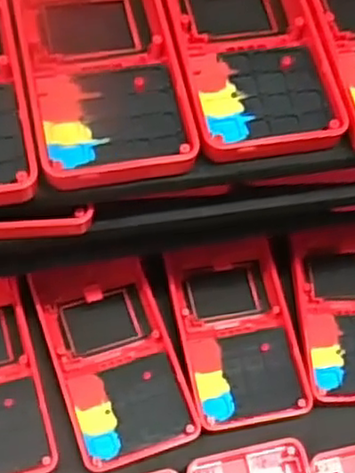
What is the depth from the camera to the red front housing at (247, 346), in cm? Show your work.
Edges: (216, 243), (258, 423)
Physical size across the view: about 10.3 cm
Apparent size = sqrt((258 - 216)^2 + (423 - 243)^2) = 185 px
Focal length: about 680 px
Distance from the camera = focal length * physical size / apparent size = 680 * 10.3 / 185 = 37.9 cm
